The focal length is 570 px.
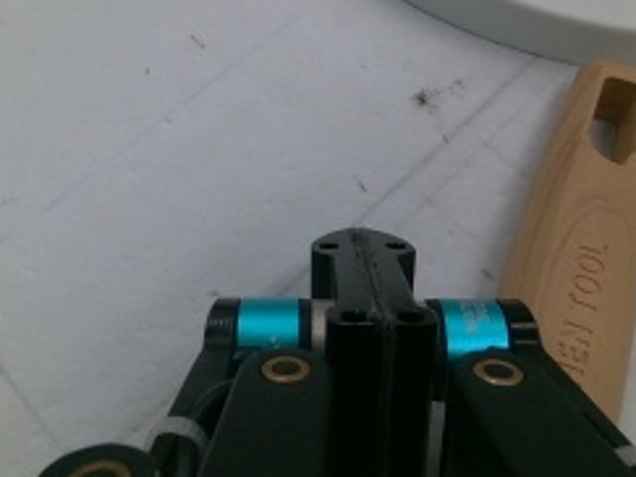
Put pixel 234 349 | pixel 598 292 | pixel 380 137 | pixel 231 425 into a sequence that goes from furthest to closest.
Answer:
pixel 380 137 → pixel 598 292 → pixel 234 349 → pixel 231 425

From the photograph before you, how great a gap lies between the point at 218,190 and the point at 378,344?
0.210 feet

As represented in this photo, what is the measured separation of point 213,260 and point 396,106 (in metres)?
0.056

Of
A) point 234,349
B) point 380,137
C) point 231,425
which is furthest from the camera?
point 380,137

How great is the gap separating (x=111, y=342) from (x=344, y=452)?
57mm

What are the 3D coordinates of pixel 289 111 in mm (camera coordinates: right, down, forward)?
(-7, -30, 134)

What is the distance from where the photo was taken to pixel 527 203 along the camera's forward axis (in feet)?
0.396

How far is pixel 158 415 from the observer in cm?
10.5

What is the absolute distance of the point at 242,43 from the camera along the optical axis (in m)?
0.143

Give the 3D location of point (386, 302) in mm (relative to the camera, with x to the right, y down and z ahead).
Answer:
(9, 9, 78)

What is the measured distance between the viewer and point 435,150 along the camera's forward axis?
0.129m

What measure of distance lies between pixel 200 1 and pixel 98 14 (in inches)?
1.06

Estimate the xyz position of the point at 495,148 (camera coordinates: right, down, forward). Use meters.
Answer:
(0.040, -0.020, 0.130)

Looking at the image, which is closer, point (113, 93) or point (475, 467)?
point (475, 467)

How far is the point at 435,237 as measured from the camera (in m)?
0.120

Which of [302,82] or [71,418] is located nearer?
[71,418]

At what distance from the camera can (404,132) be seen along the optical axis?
13.1 centimetres

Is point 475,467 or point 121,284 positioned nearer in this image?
point 475,467

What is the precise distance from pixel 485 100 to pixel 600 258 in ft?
0.155

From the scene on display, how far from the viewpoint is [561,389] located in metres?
0.067

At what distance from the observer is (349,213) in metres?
0.123

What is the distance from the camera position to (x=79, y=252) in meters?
0.119
